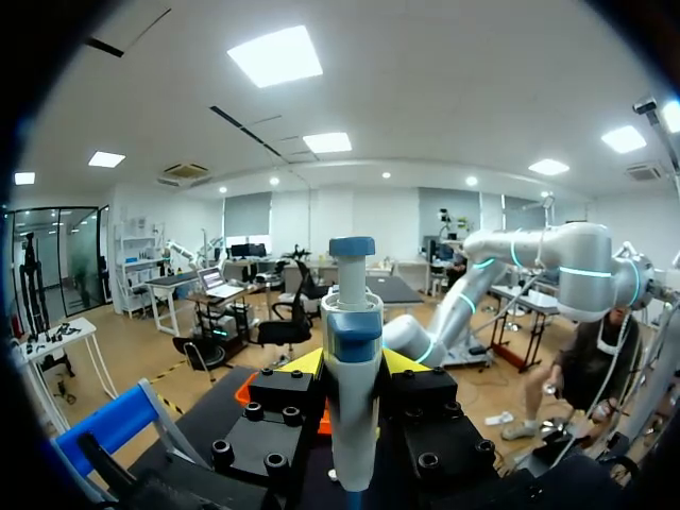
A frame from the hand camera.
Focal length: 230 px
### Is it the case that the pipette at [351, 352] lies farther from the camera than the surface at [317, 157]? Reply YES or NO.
NO

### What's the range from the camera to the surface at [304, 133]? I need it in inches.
about 99.1 in

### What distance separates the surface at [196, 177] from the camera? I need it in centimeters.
about 347.0 cm

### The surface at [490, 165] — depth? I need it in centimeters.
about 316.8 cm

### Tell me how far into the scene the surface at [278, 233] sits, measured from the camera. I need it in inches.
about 211.8 in

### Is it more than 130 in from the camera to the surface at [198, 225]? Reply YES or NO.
YES

